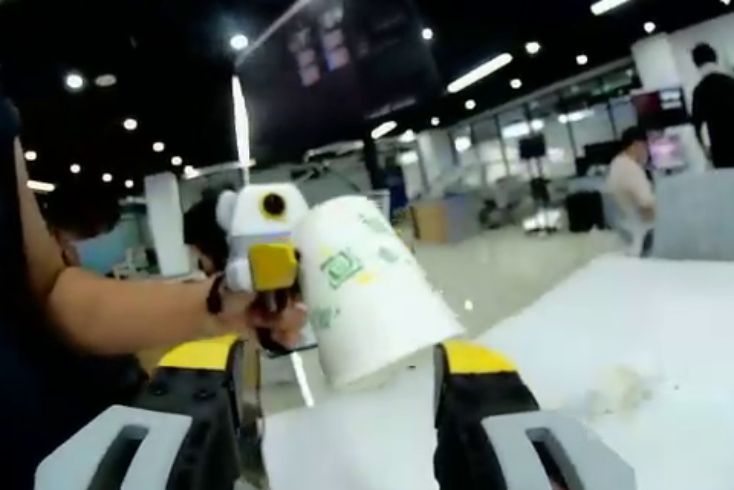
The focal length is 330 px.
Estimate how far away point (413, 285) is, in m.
0.132
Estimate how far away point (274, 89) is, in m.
0.789
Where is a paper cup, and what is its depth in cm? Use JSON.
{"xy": [376, 313], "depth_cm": 12.4}
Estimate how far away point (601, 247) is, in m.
2.886
